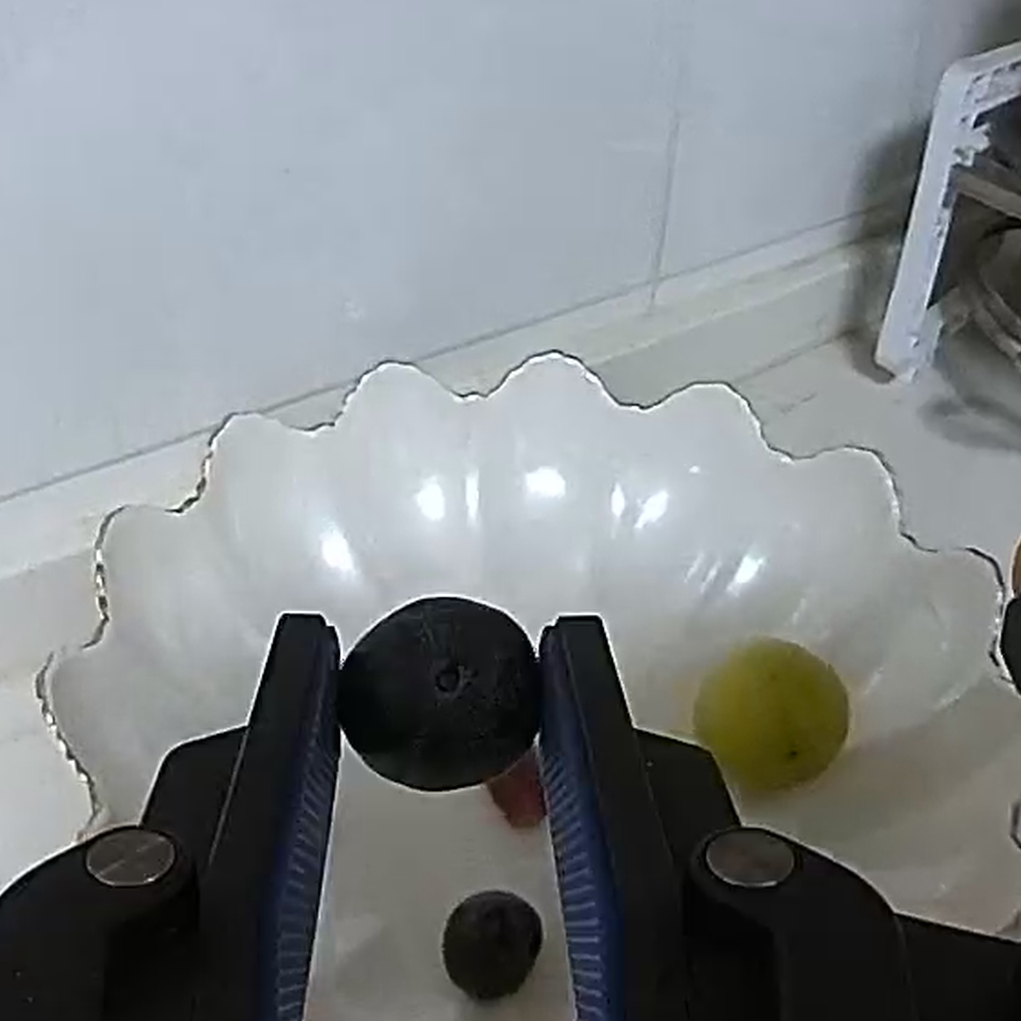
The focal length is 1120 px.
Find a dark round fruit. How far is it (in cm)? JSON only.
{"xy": [443, 694], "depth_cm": 11.5}
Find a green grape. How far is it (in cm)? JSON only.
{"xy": [774, 712], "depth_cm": 30.6}
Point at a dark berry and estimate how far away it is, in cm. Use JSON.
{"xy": [495, 941], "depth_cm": 26.0}
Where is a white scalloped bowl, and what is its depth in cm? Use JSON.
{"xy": [266, 510], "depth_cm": 37.1}
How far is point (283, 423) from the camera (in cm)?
40.4
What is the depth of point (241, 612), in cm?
35.5
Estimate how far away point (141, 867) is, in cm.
7.4
